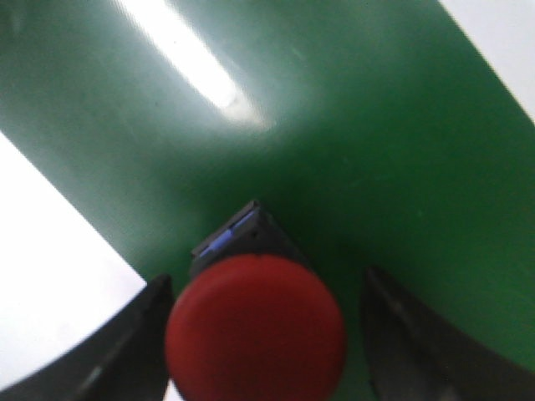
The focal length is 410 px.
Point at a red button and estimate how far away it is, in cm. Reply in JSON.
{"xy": [257, 333], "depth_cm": 9.2}
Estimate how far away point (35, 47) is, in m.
0.150
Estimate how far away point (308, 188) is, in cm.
15.5
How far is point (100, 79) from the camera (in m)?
0.151
